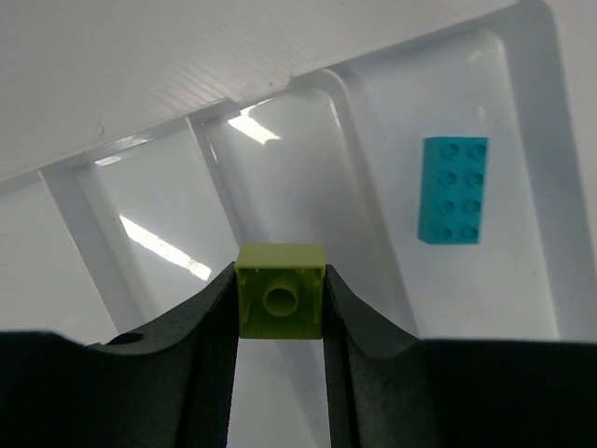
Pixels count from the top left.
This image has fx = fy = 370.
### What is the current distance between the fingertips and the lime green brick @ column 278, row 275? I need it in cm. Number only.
1.6

